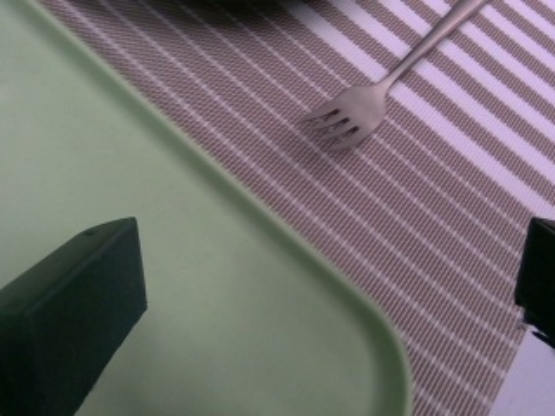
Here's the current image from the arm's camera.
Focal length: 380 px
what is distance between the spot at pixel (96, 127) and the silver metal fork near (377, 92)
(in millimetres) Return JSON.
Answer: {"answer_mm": 121}
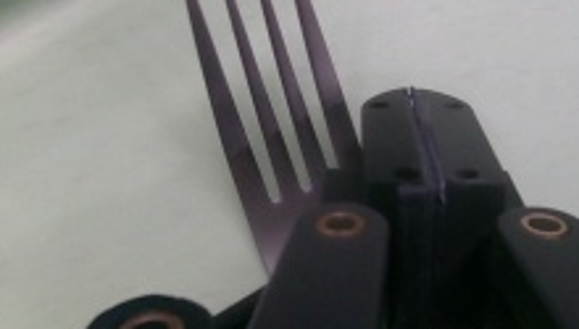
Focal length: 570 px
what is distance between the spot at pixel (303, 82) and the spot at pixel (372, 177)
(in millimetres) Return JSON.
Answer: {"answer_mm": 35}
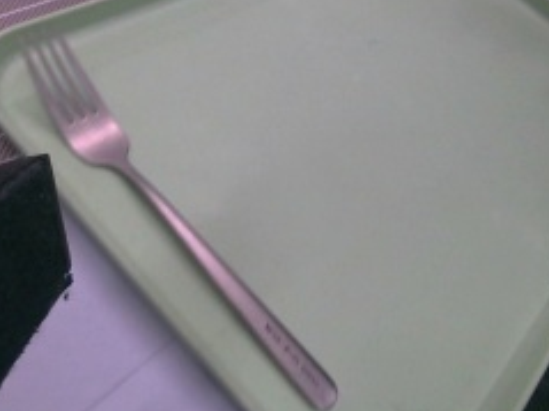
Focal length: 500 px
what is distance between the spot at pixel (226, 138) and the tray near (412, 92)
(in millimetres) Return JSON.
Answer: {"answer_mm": 123}
